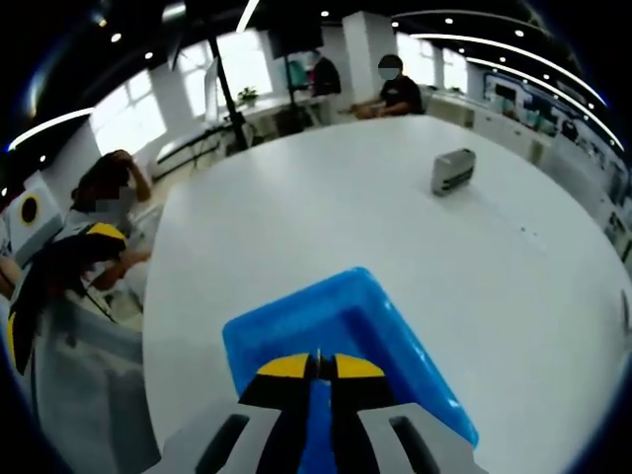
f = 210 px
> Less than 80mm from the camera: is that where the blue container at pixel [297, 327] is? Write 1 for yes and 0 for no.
0
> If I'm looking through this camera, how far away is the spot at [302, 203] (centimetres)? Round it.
33cm
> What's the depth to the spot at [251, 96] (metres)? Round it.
2.11m
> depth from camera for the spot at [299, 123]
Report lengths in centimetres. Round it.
179cm
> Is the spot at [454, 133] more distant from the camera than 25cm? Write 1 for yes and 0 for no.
1
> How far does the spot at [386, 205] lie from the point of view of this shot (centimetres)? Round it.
30cm
